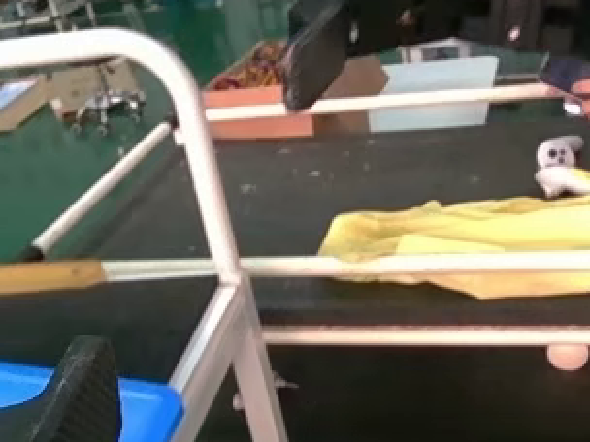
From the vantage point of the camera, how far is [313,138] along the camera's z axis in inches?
71.33

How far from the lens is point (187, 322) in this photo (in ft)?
2.484

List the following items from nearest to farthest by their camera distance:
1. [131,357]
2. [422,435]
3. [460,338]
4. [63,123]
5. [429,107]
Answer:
1. [131,357]
2. [460,338]
3. [422,435]
4. [429,107]
5. [63,123]

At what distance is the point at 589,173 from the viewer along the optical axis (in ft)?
4.478

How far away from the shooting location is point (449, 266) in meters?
1.118

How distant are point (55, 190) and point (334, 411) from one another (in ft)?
10.328

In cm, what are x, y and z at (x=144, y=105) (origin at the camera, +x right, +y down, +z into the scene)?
(-90.3, -68.5, 527.6)

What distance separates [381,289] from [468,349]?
533mm

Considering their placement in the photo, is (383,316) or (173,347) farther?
(383,316)

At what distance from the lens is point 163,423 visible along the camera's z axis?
515 mm

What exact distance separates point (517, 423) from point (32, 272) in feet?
2.978

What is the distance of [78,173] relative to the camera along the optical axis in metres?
4.544

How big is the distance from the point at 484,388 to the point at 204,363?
941mm

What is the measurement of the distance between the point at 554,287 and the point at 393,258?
0.217 meters

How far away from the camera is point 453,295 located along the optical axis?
3.734ft

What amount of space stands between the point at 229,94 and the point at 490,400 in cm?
86.8

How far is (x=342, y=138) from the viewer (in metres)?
1.782

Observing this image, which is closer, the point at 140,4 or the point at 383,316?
the point at 383,316

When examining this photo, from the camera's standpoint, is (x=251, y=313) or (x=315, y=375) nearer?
(x=251, y=313)

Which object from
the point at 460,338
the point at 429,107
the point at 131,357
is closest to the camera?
the point at 131,357

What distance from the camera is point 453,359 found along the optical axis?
1612 mm

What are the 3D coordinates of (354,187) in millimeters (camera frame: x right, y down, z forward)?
(107, -58, 1528)

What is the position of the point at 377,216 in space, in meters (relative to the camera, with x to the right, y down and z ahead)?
(0.129, -0.006, 1.318)
